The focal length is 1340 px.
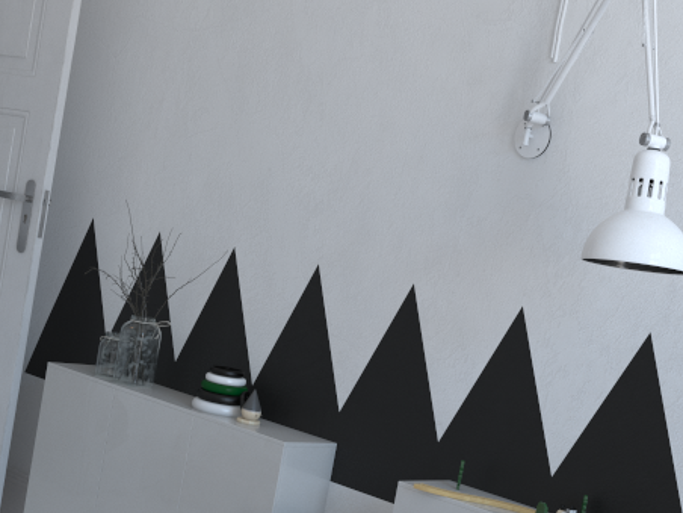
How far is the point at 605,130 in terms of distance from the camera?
9.16 feet

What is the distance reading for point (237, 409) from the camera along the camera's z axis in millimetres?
3329

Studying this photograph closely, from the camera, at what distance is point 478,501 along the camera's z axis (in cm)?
273

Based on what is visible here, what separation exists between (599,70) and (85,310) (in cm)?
180

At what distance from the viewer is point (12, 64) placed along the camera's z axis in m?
3.95

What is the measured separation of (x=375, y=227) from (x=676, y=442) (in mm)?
943

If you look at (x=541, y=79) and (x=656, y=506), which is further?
(x=541, y=79)

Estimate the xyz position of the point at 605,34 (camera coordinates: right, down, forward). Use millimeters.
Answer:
(549, -460, 2823)

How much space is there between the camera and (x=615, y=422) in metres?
2.69

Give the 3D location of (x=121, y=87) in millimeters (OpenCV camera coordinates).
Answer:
(-634, -485, 3943)

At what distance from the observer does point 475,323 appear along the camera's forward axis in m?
2.96

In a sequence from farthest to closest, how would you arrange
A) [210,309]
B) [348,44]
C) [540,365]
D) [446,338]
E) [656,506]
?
[210,309] > [348,44] > [446,338] > [540,365] > [656,506]

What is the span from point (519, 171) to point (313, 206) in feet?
2.04

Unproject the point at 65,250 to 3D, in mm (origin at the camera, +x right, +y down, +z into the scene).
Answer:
(-824, -16, 4046)

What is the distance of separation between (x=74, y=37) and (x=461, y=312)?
151 cm

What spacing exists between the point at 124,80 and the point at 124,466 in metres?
1.15

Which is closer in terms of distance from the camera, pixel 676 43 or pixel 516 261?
pixel 676 43

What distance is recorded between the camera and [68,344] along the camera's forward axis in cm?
399

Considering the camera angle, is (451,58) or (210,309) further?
(210,309)

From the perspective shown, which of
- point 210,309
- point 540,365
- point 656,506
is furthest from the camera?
point 210,309

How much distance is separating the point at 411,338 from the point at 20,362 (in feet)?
4.35

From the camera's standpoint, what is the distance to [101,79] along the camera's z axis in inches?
158

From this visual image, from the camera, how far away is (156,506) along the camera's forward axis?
3.36 meters
